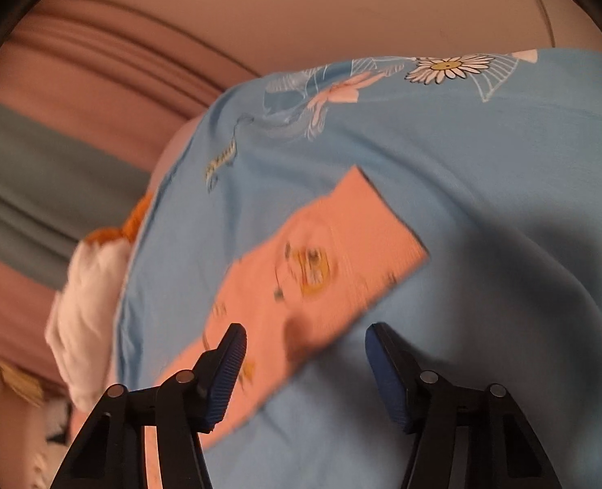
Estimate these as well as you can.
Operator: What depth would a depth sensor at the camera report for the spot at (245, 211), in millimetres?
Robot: 200 mm
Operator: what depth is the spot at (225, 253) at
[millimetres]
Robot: 198 mm
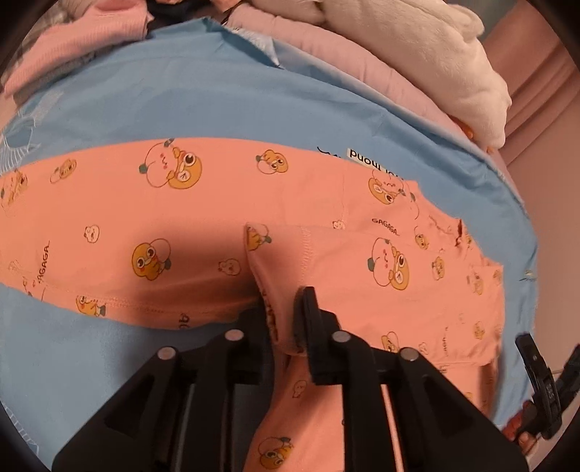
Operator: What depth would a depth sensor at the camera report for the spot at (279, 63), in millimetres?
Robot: 230 mm
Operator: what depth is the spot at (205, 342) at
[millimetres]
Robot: 103 mm
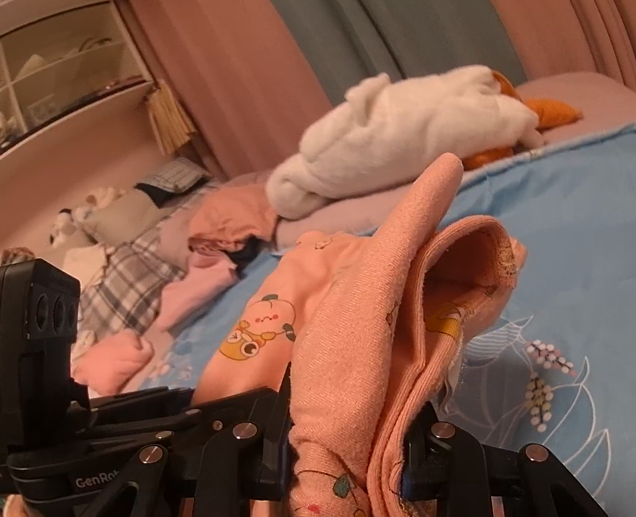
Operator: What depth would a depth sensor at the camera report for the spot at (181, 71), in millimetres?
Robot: 1464 mm
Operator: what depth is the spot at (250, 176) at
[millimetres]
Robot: 1548 mm
